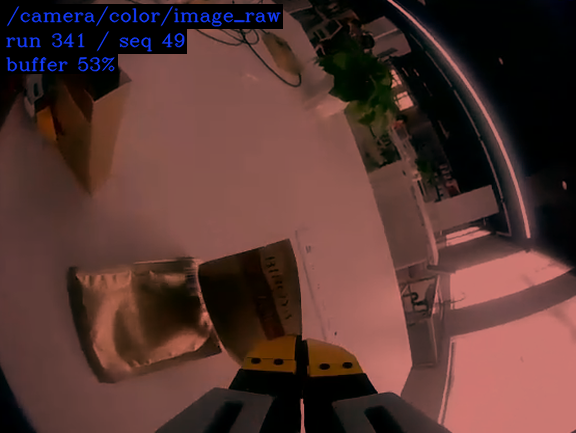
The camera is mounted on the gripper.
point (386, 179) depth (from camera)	2.75 m
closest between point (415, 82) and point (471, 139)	point (471, 139)
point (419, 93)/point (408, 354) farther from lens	point (419, 93)
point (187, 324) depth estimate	0.20 m
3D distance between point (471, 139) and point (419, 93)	1.63 m
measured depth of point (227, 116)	0.40 m
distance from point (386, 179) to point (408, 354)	2.42 m
